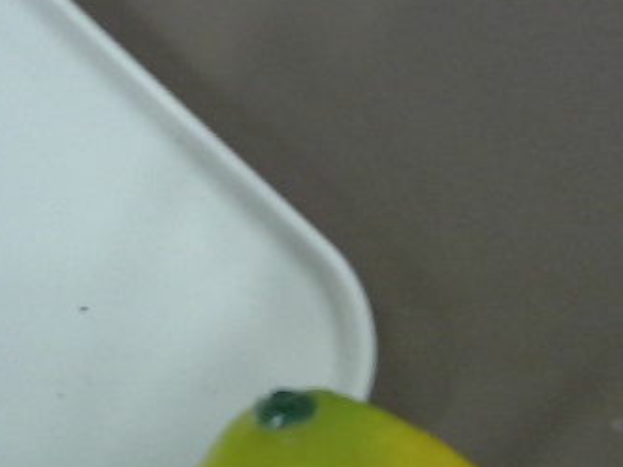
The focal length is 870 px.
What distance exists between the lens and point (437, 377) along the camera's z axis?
0.728 ft

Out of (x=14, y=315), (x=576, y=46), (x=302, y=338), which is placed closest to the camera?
(x=576, y=46)

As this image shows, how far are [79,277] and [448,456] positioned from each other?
0.453 ft

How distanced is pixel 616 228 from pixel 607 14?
0.166 ft

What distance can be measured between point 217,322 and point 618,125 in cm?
11.2

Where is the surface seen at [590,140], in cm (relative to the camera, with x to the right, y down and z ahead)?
(6.6, -2.2, 20.9)

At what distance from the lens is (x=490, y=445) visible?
0.22 metres

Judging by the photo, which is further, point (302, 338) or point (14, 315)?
point (14, 315)

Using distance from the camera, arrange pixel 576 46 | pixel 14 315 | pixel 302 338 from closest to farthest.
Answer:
1. pixel 576 46
2. pixel 302 338
3. pixel 14 315

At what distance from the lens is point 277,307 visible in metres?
0.23

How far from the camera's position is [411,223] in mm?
220

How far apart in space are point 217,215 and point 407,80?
0.201 ft

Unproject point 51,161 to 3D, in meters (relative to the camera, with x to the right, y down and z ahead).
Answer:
(-0.073, -0.020, 0.243)

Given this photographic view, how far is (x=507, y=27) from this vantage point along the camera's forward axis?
0.693 ft

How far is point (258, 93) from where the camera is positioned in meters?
0.23

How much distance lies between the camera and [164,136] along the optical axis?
9.19 inches

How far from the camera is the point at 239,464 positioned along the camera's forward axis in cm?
13.2

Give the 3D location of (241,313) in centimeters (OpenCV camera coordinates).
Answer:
(-1.9, 2.1, 23.2)

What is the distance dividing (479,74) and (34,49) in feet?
0.40

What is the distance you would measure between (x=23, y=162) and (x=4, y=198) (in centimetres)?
1.2

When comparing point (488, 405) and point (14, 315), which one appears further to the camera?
point (14, 315)

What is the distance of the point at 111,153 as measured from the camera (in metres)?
0.24

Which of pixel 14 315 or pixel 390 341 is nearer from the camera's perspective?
pixel 390 341
